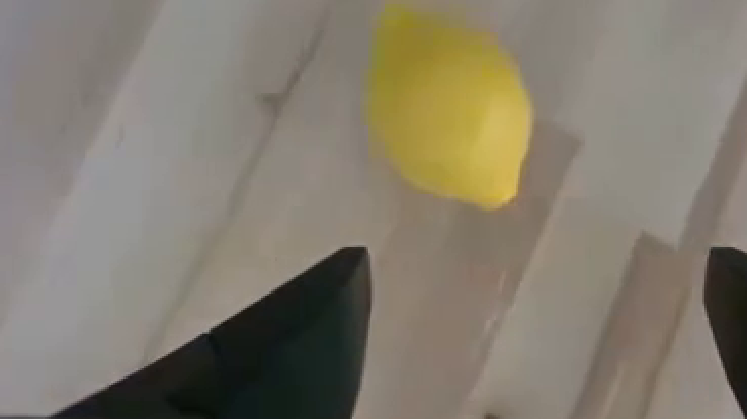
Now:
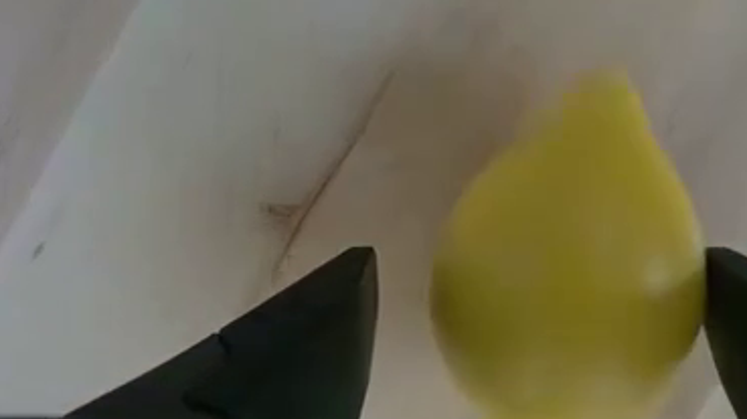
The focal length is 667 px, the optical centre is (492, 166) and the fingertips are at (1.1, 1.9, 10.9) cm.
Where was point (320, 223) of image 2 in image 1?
[293, 110]
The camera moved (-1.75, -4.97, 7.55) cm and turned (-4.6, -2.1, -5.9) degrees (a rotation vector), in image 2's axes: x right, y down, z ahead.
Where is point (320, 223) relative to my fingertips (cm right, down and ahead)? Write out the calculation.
In image 1: (293, 110)
Lens distortion: small
Corrected for the turn = (293, 110) rotated by (4.6, 2.1, 5.9) degrees = (327, 37)
Disparity in y = 37 − 223 = -186 px
Pixels from centre = 37 − 166 = -129 px
Depth = (focal length × move down − pixels from centre × move ahead) / disparity = (667 × (-4.97) − (-129) × 7.55) / (-186) = (-3314.99 − (-973.95)) / (-186) = -2341.04 / (-186) = 12.6 cm
Right of the camera = (x − centre x) × depth / focal length = (320 − 492) × 12.6 / 667 = -3.2 cm
Down from the camera = (y − centre y) × depth / focal length = (223 − 166) × 12.6 / 667 = 1.1 cm
Offset = (right, down, depth) − fingertips = (-3.2, 1.1, 12.6) − (1.1, 1.9, 10.9) = (-4.3, -0.8, 1.7) cm
Is that point where the fingertips would close? no
